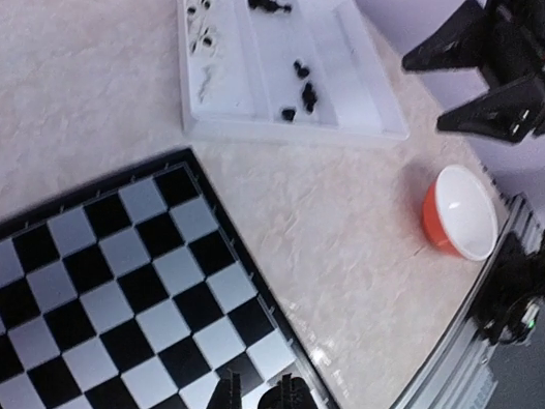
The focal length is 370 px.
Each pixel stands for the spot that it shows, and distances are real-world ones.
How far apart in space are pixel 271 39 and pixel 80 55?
23.4cm

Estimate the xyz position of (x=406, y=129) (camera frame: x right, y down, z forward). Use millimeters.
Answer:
(165, -91, 422)

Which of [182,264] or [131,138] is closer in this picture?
[182,264]

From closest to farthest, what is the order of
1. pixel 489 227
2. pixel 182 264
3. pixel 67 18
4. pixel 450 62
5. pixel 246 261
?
1. pixel 450 62
2. pixel 182 264
3. pixel 246 261
4. pixel 67 18
5. pixel 489 227

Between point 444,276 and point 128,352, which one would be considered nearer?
point 128,352

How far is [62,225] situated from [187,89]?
0.166 metres

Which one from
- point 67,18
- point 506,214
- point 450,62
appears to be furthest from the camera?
point 506,214

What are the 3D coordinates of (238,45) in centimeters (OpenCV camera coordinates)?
(-3.9, -18.9, 40.5)

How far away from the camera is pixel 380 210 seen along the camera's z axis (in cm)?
40.6

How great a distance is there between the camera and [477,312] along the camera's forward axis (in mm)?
409

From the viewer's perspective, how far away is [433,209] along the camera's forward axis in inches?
14.83

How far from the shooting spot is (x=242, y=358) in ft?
0.883

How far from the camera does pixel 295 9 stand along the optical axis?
1.504 ft

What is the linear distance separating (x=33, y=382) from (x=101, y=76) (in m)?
0.285

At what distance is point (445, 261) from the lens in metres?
0.424

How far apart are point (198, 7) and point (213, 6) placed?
23 millimetres

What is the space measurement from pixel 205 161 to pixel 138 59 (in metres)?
0.137

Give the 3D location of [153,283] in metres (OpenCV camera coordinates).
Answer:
(-0.090, 0.059, 0.262)

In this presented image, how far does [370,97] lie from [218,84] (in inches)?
8.47

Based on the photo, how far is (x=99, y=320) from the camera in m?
0.235

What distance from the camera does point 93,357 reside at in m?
0.224

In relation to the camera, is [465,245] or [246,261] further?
[465,245]

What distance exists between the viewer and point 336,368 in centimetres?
31.5
